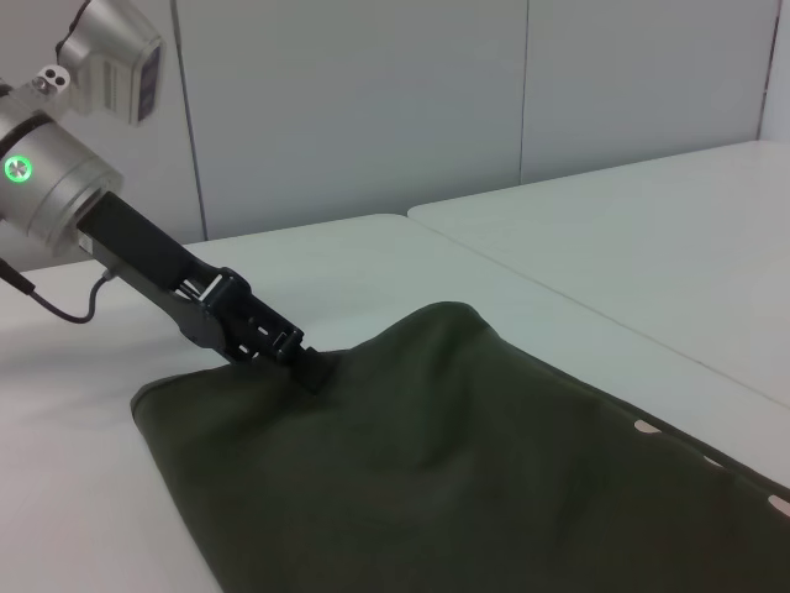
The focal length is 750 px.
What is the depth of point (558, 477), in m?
0.374
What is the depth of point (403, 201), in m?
0.866
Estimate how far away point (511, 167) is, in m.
0.921
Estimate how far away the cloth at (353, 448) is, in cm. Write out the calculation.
Physical size ≈ 29.9 cm
Opposite edges: (149, 448), (709, 448)
Apparent size = 709 - 149 = 560 px
Distance = focal length * physical size / apparent size = 750 * 29.9 / 560 = 40.0 cm
